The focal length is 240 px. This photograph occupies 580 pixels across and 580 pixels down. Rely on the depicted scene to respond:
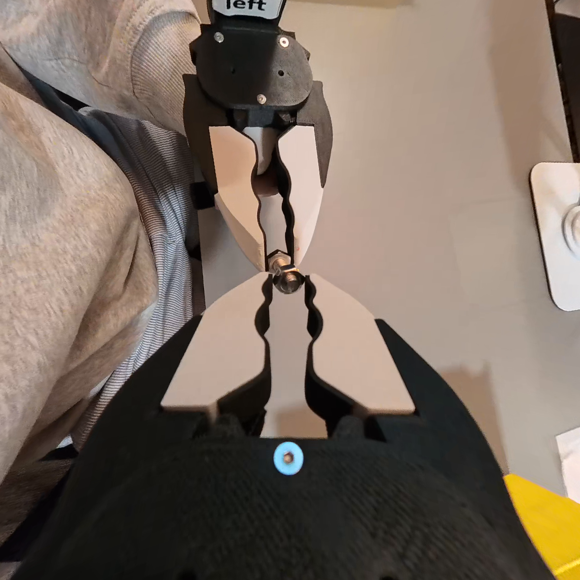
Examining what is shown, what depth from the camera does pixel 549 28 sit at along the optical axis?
1.315 feet

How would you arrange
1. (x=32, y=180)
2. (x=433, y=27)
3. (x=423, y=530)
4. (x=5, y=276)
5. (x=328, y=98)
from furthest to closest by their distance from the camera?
(x=433, y=27)
(x=328, y=98)
(x=32, y=180)
(x=5, y=276)
(x=423, y=530)

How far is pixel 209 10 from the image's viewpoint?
144 millimetres

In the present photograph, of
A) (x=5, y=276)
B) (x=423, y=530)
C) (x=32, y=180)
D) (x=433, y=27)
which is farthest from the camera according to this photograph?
(x=433, y=27)

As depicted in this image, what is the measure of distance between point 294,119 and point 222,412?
178 mm

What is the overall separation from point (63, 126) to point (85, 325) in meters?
0.161

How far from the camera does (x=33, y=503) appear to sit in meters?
0.313

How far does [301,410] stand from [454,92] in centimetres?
47.3

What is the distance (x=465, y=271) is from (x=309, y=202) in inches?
11.08

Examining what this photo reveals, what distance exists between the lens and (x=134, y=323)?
24.9 centimetres

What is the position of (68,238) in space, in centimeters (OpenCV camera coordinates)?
(-15.9, -3.7, 17.4)

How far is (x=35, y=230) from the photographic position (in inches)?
6.53

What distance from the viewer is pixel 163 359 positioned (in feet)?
0.253

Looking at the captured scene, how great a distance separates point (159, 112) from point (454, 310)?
1.266 feet

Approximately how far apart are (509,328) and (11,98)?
55.8 cm

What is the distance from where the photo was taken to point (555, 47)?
407mm

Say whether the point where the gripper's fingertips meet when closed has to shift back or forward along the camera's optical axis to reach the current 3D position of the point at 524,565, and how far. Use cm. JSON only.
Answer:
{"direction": "back", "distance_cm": 10.5}

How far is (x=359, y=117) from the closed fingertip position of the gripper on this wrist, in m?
0.281

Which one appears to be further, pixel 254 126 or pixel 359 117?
pixel 359 117

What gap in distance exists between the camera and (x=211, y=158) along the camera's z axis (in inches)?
5.76

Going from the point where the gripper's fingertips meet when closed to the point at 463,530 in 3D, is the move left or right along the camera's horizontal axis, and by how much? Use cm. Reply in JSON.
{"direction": "right", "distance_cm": 3.0}

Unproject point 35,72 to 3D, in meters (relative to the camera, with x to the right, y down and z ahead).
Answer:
(-0.194, -0.166, 0.186)

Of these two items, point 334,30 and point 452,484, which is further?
point 334,30

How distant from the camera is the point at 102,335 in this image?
21.0 cm

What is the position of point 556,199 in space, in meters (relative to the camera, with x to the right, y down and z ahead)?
(0.405, -0.138, 0.370)

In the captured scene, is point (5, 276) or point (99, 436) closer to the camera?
point (99, 436)

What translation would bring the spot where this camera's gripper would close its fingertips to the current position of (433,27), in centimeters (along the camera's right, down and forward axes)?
(20.4, -36.6, 20.0)
